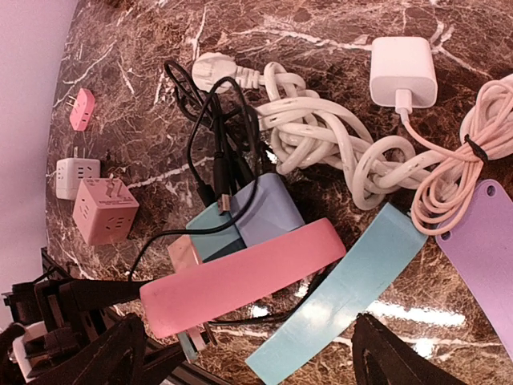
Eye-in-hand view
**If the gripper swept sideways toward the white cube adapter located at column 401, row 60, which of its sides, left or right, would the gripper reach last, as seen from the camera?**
Right

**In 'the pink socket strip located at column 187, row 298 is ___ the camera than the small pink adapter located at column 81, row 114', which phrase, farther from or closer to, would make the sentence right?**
Closer to

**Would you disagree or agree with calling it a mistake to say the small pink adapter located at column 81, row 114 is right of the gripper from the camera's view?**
Agree

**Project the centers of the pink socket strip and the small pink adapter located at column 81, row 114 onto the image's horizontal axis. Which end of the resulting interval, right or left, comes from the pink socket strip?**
Right

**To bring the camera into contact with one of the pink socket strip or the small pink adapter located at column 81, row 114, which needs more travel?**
The small pink adapter

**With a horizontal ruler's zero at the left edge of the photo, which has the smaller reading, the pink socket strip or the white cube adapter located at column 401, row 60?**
The pink socket strip

